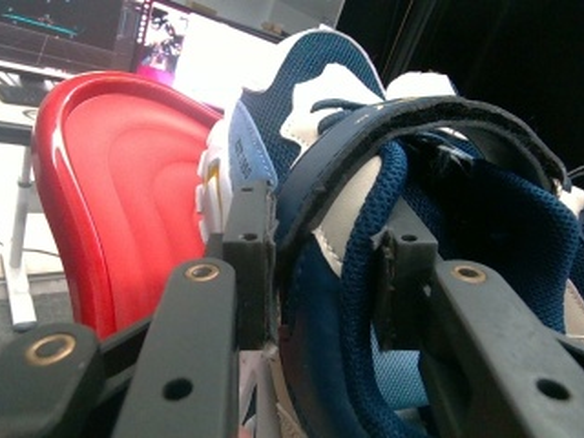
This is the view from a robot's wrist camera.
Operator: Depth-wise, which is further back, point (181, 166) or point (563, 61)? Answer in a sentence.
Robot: Point (563, 61) is further.
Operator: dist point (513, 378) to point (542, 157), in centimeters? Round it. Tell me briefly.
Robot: Best guess: 7 centimeters.
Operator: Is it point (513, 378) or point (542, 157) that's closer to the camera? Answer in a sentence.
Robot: It's point (513, 378).
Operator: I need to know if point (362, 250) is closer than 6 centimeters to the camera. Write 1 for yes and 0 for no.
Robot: 0
